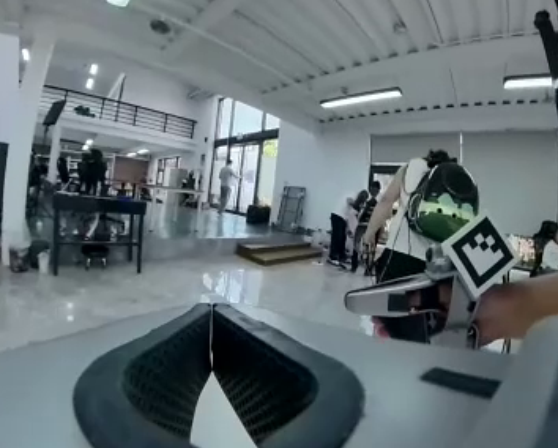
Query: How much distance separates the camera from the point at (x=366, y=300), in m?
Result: Depth: 0.292 m.
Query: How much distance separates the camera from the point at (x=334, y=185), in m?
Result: Depth: 5.444 m.
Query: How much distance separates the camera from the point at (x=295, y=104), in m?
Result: Depth: 4.469 m.
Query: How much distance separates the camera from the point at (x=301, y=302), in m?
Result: Depth: 2.792 m.
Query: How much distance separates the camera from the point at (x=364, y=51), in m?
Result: Depth: 2.485 m.
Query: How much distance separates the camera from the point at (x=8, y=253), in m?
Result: Depth: 1.484 m.
